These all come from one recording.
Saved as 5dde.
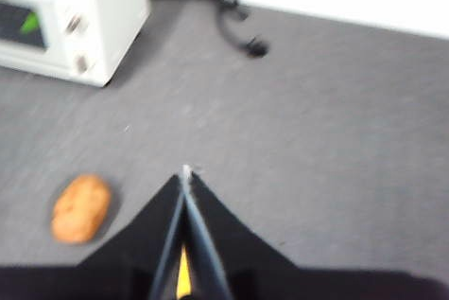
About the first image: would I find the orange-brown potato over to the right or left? left
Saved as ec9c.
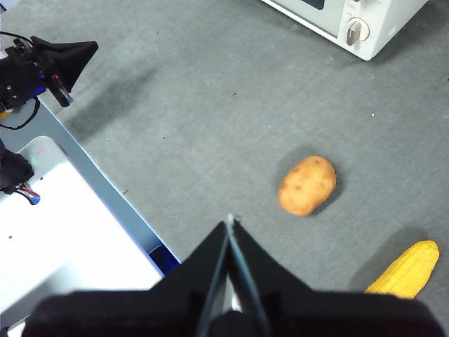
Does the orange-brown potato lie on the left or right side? right
